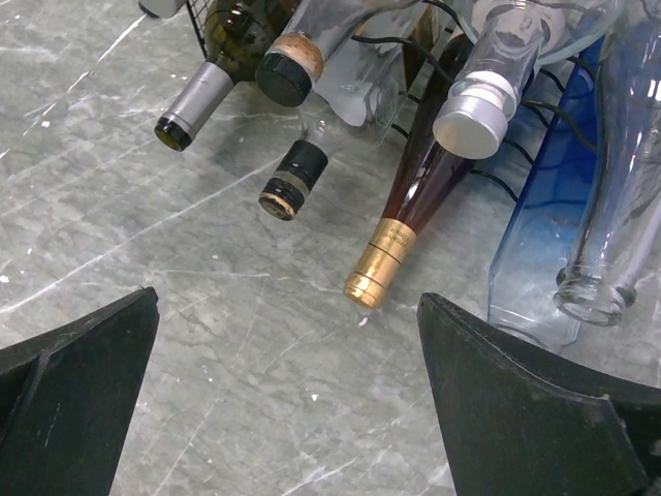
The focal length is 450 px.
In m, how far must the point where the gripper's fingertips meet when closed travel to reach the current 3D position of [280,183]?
0.167

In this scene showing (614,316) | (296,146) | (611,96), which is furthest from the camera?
(296,146)

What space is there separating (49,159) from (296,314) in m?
0.257

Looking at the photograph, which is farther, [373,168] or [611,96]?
[373,168]

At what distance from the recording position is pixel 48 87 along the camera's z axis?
15.56 inches

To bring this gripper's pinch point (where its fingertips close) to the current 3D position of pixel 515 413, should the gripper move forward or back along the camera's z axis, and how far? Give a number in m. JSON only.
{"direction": "back", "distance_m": 0.065}

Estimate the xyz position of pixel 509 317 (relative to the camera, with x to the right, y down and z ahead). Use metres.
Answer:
(0.111, 0.043, 0.285)

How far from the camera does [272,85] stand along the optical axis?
0.740 feet

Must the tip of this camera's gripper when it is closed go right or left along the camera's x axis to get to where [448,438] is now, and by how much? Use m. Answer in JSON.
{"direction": "right", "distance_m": 0.046}

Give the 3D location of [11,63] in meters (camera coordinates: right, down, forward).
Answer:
(-0.301, -0.174, 0.400)

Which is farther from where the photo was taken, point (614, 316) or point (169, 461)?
point (169, 461)

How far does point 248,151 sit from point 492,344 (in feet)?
1.069

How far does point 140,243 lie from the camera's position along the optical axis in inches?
14.15

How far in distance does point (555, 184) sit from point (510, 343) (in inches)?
9.95

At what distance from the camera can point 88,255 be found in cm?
35.4

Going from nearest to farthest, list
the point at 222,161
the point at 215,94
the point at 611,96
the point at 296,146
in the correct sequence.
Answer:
the point at 611,96
the point at 296,146
the point at 215,94
the point at 222,161

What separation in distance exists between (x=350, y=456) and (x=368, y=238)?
166 mm

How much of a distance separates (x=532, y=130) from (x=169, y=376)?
1.188ft

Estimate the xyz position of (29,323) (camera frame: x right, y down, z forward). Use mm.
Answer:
(-238, 60, 337)

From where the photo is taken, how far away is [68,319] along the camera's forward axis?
0.339 metres

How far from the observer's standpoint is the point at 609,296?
0.209 m

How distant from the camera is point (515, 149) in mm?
393

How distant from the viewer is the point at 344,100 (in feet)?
1.099

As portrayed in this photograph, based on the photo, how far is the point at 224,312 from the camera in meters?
0.348

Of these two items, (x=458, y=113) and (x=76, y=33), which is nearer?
(x=458, y=113)

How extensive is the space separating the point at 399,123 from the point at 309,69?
0.637 ft

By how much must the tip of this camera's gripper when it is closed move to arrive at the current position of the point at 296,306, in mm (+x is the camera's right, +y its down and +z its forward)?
(-12, 28, 204)
